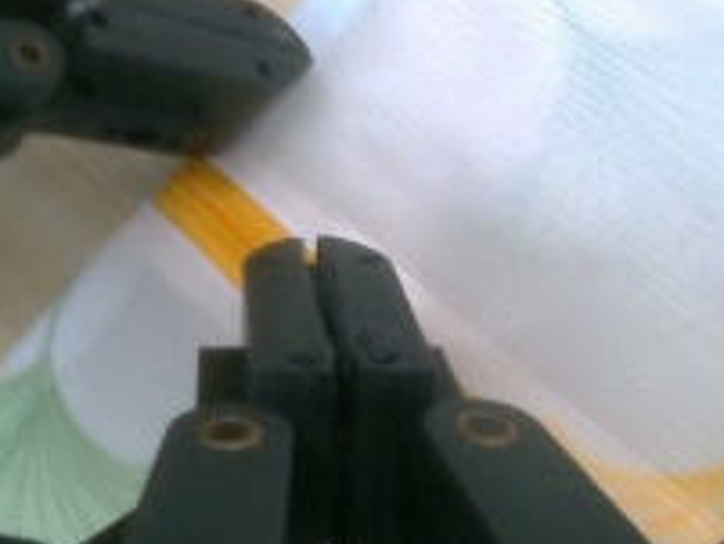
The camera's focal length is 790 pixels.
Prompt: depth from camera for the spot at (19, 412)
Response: 13.0 cm

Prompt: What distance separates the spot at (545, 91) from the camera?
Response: 12.6 cm

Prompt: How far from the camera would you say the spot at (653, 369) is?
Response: 11.9 cm

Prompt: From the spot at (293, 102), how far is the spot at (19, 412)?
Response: 7.2 cm

